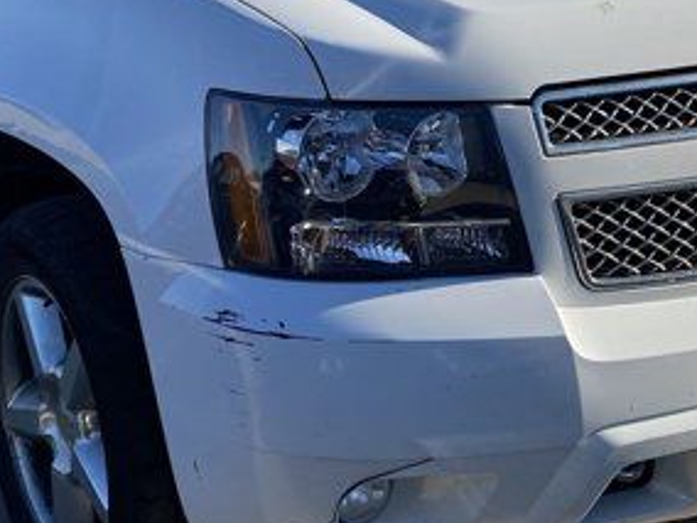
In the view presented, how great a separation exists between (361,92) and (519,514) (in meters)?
0.69

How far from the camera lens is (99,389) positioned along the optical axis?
90.5 inches

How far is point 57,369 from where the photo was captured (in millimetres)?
2632

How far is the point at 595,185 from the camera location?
199 centimetres

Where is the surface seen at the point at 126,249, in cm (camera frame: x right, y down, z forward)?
(-37, -2, 221)

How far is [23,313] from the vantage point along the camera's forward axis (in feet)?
8.84

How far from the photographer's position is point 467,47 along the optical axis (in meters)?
1.97

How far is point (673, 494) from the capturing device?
2.16 metres

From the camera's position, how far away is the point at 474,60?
1.96 m

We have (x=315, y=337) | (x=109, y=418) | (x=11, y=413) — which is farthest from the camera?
(x=11, y=413)

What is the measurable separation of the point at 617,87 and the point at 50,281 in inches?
42.4

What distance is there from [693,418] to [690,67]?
54cm

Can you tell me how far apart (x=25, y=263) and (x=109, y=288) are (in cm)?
31

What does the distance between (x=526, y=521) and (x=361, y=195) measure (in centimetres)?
57

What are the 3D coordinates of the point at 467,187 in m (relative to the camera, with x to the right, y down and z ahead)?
(0.18, -0.11, 1.98)

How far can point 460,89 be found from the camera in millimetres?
1957

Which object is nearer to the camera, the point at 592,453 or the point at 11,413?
the point at 592,453

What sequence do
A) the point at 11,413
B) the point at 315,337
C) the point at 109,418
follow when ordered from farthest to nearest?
the point at 11,413 → the point at 109,418 → the point at 315,337

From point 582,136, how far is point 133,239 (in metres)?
0.75

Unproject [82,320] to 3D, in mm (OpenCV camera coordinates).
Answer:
(-460, 100, 2316)

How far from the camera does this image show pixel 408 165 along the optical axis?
1.99m

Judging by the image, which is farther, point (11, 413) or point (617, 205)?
point (11, 413)

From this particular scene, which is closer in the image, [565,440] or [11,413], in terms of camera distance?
[565,440]
